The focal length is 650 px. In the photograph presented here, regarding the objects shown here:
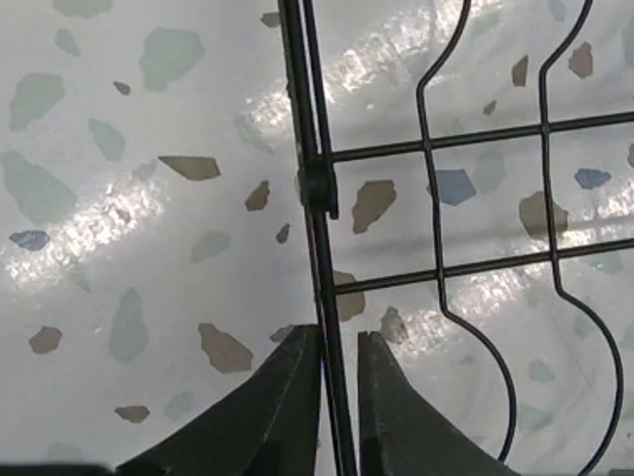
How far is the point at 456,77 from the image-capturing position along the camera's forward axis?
0.659 feet

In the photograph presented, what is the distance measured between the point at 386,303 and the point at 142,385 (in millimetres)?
82

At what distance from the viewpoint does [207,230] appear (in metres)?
0.206

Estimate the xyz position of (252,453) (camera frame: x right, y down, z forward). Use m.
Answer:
(-0.008, 0.026, 0.080)

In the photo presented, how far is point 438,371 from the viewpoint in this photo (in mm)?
212

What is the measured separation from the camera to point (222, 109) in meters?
0.202

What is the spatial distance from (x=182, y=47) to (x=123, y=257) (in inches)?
2.63

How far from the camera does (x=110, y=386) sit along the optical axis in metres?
0.212

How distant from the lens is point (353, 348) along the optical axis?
211mm

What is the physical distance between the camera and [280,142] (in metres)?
0.203

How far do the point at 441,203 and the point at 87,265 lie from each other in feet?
0.369

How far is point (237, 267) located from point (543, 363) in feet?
0.349

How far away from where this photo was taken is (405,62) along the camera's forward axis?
7.89 inches

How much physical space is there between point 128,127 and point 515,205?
0.405 feet

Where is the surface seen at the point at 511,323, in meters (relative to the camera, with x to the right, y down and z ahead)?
(0.065, 0.028, 0.211)

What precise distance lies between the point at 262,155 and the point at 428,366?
0.087m

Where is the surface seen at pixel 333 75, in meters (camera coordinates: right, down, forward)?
(0.005, -0.050, 0.201)

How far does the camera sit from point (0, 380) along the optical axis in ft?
0.694
